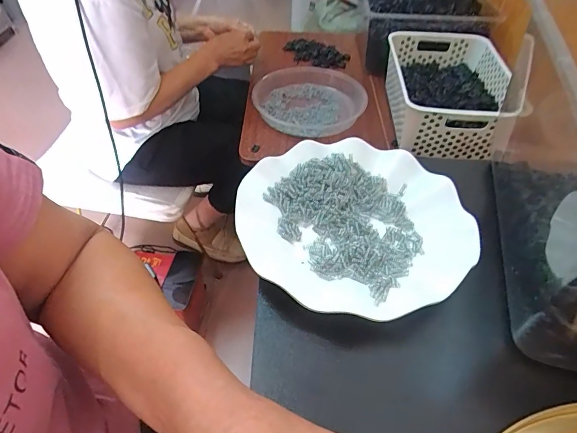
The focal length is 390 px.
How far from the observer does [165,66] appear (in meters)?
0.842

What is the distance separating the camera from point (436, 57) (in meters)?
0.915

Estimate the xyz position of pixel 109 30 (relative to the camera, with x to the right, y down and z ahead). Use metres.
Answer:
(-0.314, -0.325, 0.677)

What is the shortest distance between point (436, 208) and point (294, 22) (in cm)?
163.8

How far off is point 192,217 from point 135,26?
0.491 meters

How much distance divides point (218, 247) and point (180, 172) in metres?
0.298

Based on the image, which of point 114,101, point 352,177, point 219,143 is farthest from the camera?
point 219,143

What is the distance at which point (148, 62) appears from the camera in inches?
29.41

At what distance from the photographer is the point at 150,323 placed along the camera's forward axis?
9.10 inches

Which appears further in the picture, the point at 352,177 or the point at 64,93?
the point at 64,93

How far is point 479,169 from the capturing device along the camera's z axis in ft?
1.328

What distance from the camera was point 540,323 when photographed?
247mm

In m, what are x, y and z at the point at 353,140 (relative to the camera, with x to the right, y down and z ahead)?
(0.062, -0.074, 0.385)

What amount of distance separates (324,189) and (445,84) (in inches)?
24.84

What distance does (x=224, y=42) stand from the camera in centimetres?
94.7

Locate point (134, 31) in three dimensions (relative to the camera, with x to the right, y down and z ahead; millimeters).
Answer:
(-282, -338, 706)

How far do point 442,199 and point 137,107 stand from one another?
2.060 ft

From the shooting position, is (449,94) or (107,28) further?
(449,94)

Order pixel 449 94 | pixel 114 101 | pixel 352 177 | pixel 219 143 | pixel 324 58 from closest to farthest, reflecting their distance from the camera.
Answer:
pixel 352 177 < pixel 114 101 < pixel 449 94 < pixel 219 143 < pixel 324 58

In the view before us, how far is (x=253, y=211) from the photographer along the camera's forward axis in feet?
1.077

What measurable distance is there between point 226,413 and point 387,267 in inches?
6.85

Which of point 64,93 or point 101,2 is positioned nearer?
point 101,2

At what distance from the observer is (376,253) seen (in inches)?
12.20
